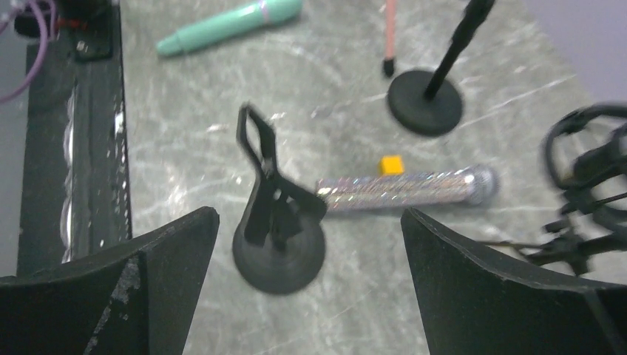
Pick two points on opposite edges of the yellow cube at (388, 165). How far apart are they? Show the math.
Real size ~ 3.0 cm
Endpoints: (379, 165), (403, 165)
Size in the image = 403 - 379 = 24 px
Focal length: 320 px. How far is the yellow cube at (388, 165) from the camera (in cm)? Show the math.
Distance from the camera = focal length * real size / size in the image = 320 * 3.0 / 24 = 40.0 cm
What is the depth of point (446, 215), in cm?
41.7
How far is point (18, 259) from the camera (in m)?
0.354
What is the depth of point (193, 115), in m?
0.450
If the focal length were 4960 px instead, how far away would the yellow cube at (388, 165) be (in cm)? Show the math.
Distance from the camera = focal length * real size / size in the image = 4960 * 3.0 / 24 = 620.0 cm
